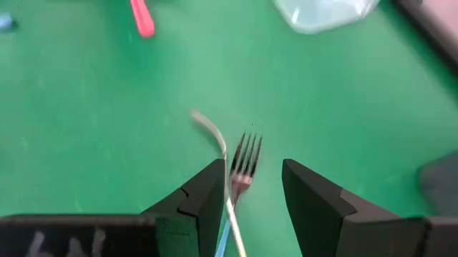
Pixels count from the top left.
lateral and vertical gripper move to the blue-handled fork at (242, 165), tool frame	left: 1 millimetre and down: 56 millimetres
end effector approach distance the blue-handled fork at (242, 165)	102 millimetres
